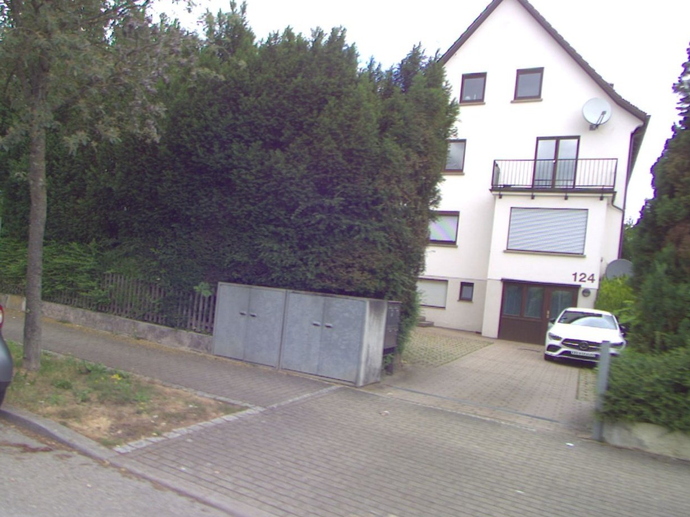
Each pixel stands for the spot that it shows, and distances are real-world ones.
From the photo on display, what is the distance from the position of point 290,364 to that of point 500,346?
36.5ft

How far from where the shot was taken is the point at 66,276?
11012 mm

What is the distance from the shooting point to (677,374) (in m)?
6.45

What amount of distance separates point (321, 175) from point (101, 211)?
4670 mm

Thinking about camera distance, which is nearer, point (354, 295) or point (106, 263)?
point (354, 295)

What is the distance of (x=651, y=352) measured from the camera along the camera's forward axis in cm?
728

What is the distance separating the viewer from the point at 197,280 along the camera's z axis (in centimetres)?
953

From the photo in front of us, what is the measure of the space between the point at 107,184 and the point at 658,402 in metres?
9.07

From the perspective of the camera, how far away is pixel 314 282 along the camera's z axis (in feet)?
29.3

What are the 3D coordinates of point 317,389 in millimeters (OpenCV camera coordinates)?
(-382, 1759, 7605)

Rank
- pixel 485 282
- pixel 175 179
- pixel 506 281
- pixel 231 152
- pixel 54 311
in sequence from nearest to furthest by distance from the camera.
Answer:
pixel 231 152, pixel 175 179, pixel 54 311, pixel 506 281, pixel 485 282

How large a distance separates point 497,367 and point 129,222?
27.7 feet

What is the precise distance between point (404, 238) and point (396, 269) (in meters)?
0.52

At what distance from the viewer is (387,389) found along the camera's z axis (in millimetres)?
8324

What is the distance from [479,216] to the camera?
22421 mm

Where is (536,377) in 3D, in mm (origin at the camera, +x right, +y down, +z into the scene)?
(3941, 2400, 11869)

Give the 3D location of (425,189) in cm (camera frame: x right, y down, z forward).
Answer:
(160, -135, 1164)

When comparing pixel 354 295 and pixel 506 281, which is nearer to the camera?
pixel 354 295

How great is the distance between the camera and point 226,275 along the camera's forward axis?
939 cm

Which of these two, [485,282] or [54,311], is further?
[485,282]

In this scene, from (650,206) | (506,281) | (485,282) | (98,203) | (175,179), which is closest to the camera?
(650,206)

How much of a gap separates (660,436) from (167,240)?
7.94m

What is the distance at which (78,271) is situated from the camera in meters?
10.8
